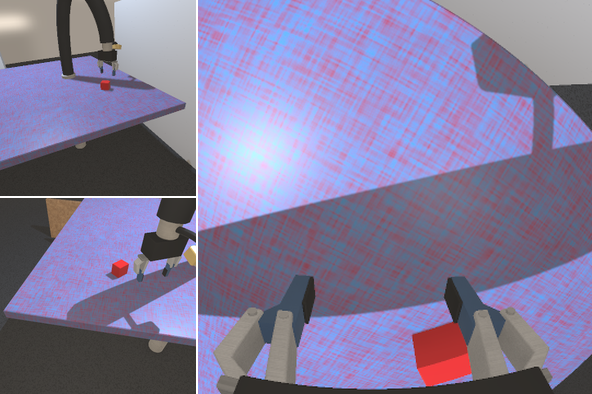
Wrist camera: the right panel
Does the end effector need a leftward or rightward shift to align with the block? right
What is the remaining forward travel for the fingers to reach the block? Measure in cm. Just the number. 1.1
